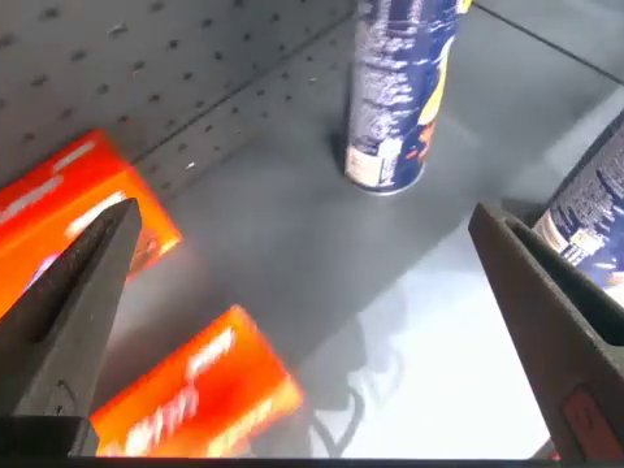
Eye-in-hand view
What's the distance from my viewpoint to the spot at pixel column 609, row 107 (cm)? No need to be exact.
Answer: 37 cm
What distance separates the spot at pixel column 5, row 208 from the spot at pixel column 169, row 277 (cm)? No need to be exact.
Answer: 12 cm
Quick one: the spot at pixel column 5, row 208 nearer the lens than the spot at pixel column 169, row 277?
Answer: yes
depth of the spot at pixel column 68, row 143
I need it in cm. No need to be exact.
Answer: 25 cm
Give the depth of the spot at pixel column 481, row 345 relative to the camera. I need it in cm. No need to be exact.
Answer: 28 cm
What's the depth of the spot at pixel column 245, row 343 in this frame (cm)? No need to be exact.
Answer: 18 cm
Estimate the camera's range to the spot at pixel column 507, row 37. I need it in cm. No need to be exact.
Answer: 41 cm
